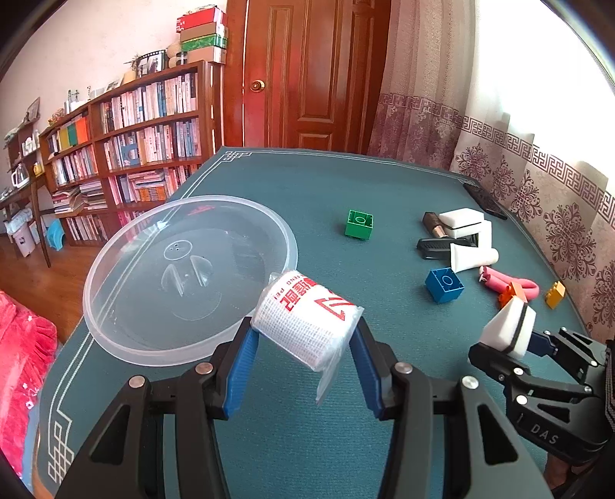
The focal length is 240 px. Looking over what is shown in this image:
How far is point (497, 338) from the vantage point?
12.0 centimetres

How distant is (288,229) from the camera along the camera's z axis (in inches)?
9.33

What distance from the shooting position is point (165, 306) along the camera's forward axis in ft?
0.64

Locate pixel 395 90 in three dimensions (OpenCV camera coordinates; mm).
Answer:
(326, -610, 621)

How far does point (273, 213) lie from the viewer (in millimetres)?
257

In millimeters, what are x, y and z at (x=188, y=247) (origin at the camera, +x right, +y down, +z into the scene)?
(-135, -18, 255)

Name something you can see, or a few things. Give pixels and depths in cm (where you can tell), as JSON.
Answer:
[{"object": "green table", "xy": [307, 441], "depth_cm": 12.4}, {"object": "clear plastic bowl", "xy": [183, 275]}, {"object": "white bandage roll", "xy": [307, 322], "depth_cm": 9.6}]

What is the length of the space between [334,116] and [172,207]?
110.0 cm

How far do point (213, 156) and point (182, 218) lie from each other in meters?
0.33

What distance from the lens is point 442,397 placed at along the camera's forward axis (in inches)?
2.43

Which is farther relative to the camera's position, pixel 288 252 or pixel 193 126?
pixel 193 126

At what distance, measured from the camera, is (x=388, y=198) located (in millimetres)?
386

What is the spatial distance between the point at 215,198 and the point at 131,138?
125.9 cm

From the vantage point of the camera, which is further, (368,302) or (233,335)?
(368,302)

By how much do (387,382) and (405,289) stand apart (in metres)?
0.18

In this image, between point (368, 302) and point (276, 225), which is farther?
point (276, 225)

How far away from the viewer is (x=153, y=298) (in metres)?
0.20

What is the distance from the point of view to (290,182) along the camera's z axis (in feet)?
1.34
